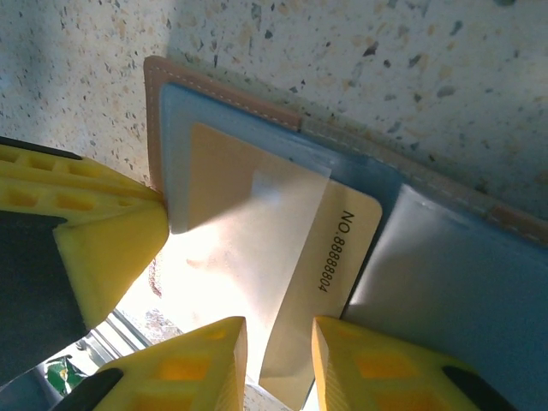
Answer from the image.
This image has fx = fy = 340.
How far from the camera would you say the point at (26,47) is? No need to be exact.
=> 0.16 m
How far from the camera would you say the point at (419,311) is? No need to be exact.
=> 0.07 m
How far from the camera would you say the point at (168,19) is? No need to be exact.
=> 0.10 m
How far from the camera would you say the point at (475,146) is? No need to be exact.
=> 0.06 m
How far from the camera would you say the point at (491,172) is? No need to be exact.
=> 0.06 m
